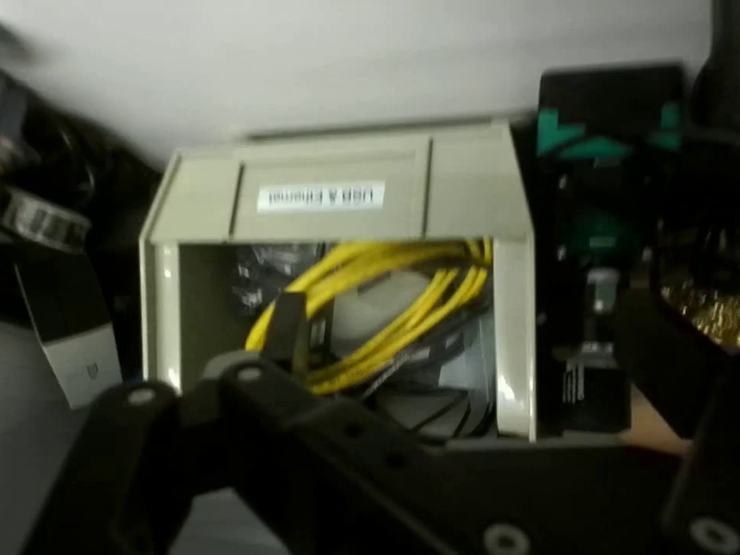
How far apart are point [308, 400] and the beige open-front bin located at [196, 200] in real space, point to point? Use inches. If it isn't there, say 'N/A'.
I get 9.4 inches.
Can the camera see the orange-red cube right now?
No.
